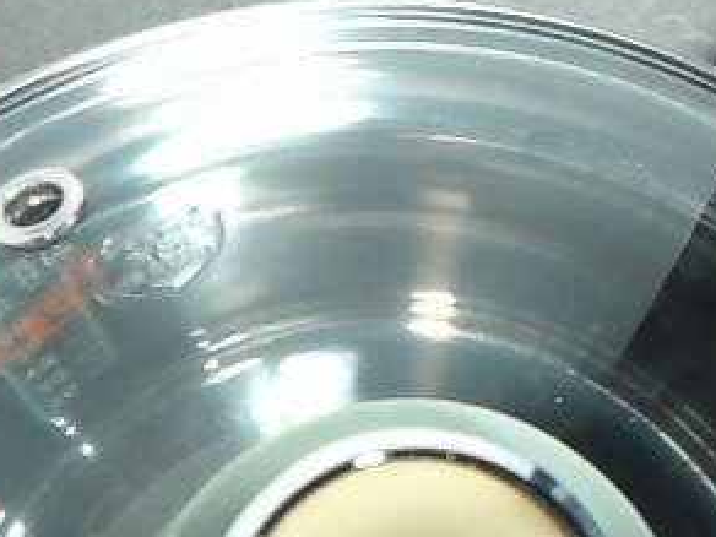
From the look of it, pixel (8, 525) is 18 cm from the camera.
In camera coordinates, pixel (52, 204) has a depth of 18 cm.
Looking through the camera, pixel (506, 447) is about 11 cm away.
The depth of pixel (302, 217) is 19 cm.
Measured point to point, pixel (506, 447) and pixel (302, 217) are 9 cm apart.
The camera is separated from pixel (163, 6) by 39 cm.
Relative to the camera, pixel (332, 248) sits at a depth of 19 cm.
